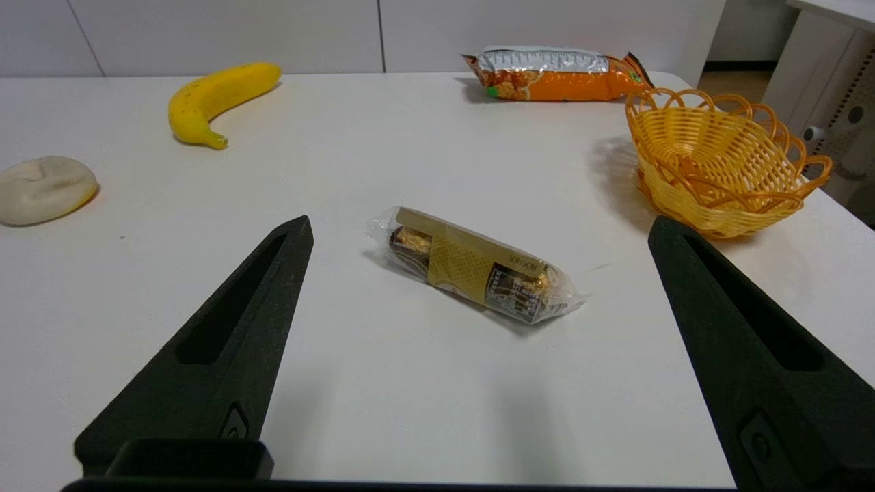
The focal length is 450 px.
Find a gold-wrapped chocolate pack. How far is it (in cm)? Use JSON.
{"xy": [472, 265], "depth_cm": 24.8}
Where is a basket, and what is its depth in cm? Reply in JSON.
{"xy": [718, 160], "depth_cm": 36.4}
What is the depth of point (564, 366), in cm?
23.1
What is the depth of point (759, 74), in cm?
274.7
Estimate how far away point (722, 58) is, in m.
2.71
